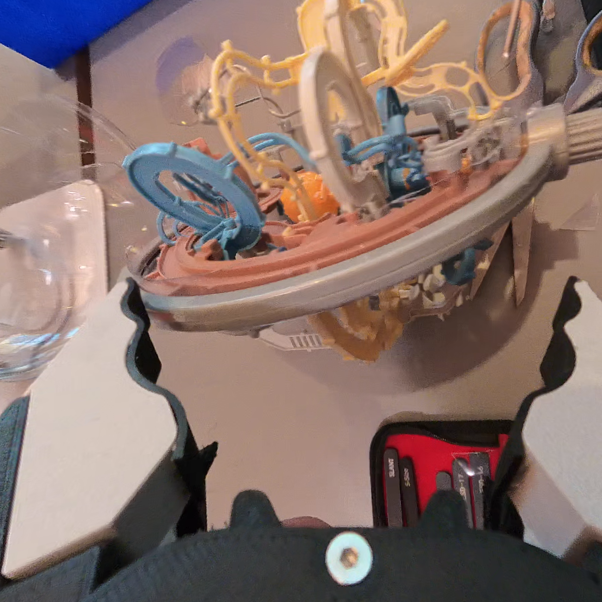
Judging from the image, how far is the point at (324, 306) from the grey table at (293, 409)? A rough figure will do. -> roughly 19 cm
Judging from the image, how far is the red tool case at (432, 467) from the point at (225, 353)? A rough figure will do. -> roughly 18 cm
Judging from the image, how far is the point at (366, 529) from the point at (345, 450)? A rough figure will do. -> roughly 23 cm
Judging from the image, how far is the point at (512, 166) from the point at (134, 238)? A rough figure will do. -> roughly 34 cm
